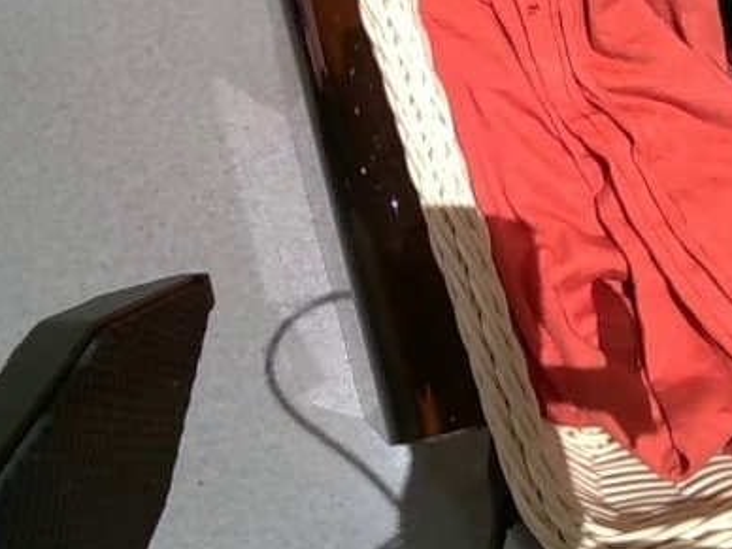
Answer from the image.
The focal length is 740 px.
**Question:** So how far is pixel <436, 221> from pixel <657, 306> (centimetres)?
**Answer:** approx. 8.6 cm

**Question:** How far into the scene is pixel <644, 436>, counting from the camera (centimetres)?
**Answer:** approx. 24.3 cm

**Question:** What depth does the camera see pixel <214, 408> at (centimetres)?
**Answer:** approx. 65.7 cm

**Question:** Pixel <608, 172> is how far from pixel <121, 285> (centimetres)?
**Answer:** approx. 51.9 cm

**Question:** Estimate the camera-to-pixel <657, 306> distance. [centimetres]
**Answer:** approx. 25.2 cm

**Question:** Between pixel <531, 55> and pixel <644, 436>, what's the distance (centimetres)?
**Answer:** approx. 14.5 cm

